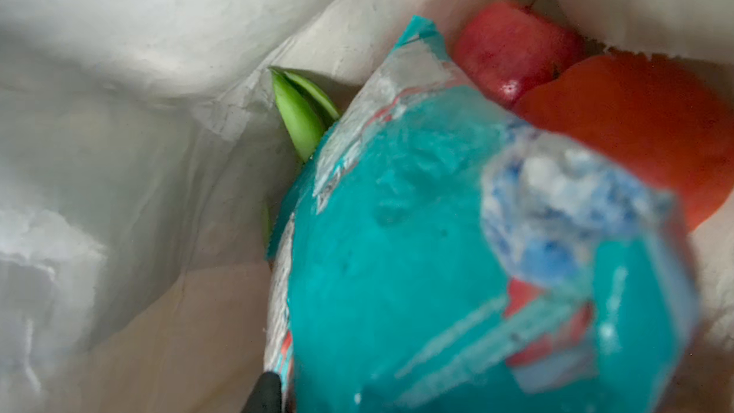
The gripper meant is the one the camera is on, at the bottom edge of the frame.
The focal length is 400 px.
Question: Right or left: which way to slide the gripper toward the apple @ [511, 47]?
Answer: That's right.

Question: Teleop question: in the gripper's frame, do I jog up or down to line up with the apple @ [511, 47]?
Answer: Shift up.

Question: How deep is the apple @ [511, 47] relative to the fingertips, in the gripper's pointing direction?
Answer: 0.096 metres forward.

